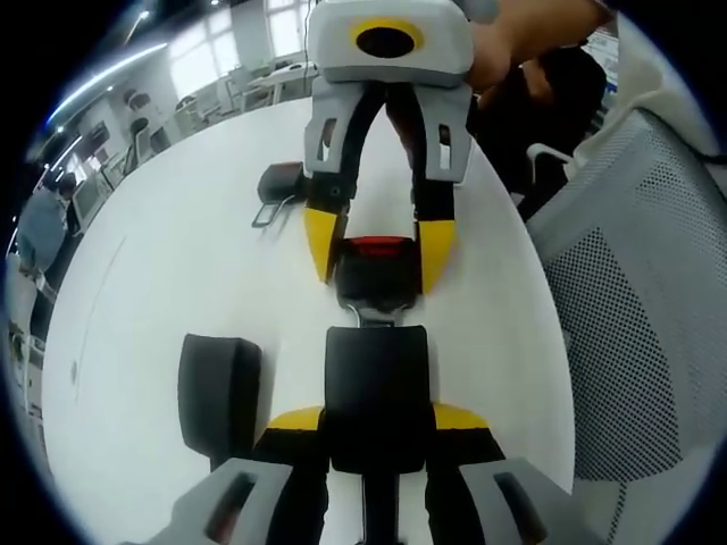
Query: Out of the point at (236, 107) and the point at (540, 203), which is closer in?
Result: the point at (540, 203)
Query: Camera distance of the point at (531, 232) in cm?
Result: 19.3 cm
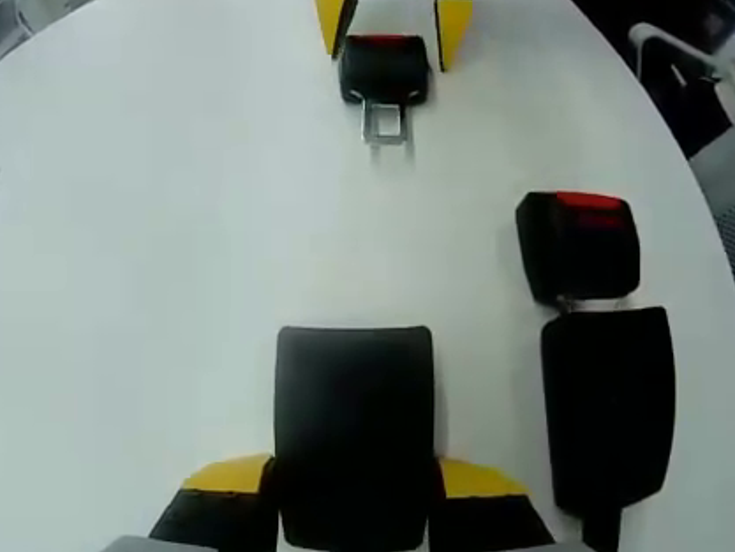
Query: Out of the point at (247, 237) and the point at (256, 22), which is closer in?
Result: the point at (247, 237)
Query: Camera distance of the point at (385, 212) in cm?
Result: 16.6 cm
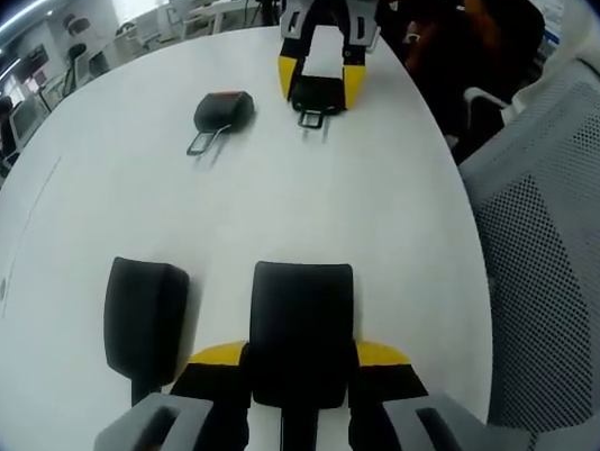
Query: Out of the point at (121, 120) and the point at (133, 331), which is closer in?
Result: the point at (133, 331)
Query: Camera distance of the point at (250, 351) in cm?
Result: 9.3 cm
